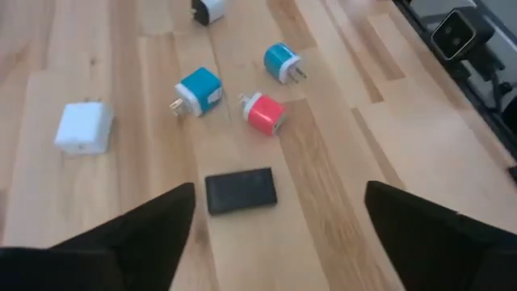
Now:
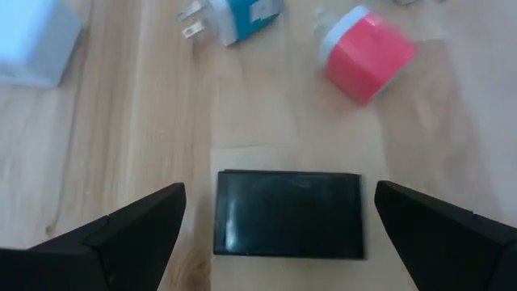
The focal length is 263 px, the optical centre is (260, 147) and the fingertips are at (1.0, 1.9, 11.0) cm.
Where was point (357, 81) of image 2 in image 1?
[264, 125]
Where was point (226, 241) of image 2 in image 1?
[214, 205]
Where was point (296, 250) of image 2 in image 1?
[247, 204]
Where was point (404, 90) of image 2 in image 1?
[290, 125]
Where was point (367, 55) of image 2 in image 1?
[266, 113]
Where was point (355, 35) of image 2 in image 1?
[259, 104]
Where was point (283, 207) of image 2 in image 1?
[238, 187]
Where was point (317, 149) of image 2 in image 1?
[251, 160]
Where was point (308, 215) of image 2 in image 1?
[250, 188]
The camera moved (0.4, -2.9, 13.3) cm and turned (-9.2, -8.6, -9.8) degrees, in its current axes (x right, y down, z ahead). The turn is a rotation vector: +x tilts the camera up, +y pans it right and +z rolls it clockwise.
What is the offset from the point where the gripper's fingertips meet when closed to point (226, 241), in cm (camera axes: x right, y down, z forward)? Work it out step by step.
In image 1: (214, 205)
Lens distortion: small
Corrected for the turn = (214, 205) rotated by (9.2, 8.6, 9.8) degrees = (249, 156)
Parallax in y = 156 − 241 = -85 px
Pixels from centre = 156 − 147 = 9 px
Depth = (focal length × move down − pixels from centre × move ahead) / parallax = (263 × (-2.9) − 9 × 13.3) / (-85) = (-762.7 − 119.7) / (-85) = -882.4 / (-85) = 10.4 cm
Right of the camera = (x − centre x) × depth / focal length = (226 − 260) × 10.4 / 263 = -1.3 cm
Down from the camera = (y − centre y) × depth / focal length = (241 − 147) × 10.4 / 263 = 3.7 cm
From the fingertips = (right, down, depth) − fingertips = (-1.3, 3.7, 10.4) − (1.0, 1.9, 11.0) = (-2.3, 1.8, -0.6) cm
Between the fingers? maybe
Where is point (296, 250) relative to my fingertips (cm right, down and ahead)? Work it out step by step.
In image 1: (247, 204)
Lens distortion: small
Corrected for the turn = (247, 204) rotated by (9.2, 8.6, 9.8) degrees = (281, 161)
Parallax in y = 161 − 250 = -89 px
Pixels from centre = 161 − 147 = 14 px
Depth = (focal length × move down − pixels from centre × move ahead) / parallax = (263 × (-2.9) − 14 × 13.3) / (-89) = (-762.7 − 186.2) / (-89) = -948.9 / (-89) = 10.7 cm
Right of the camera = (x − centre x) × depth / focal length = (296 − 260) × 10.7 / 263 = 1.5 cm
Down from the camera = (y − centre y) × depth / focal length = (250 − 147) × 10.7 / 263 = 4.2 cm
From the fingertips = (right, down, depth) − fingertips = (1.5, 4.2, 10.7) − (1.0, 1.9, 11.0) = (0.5, 2.3, -0.3) cm
Between the fingers? no
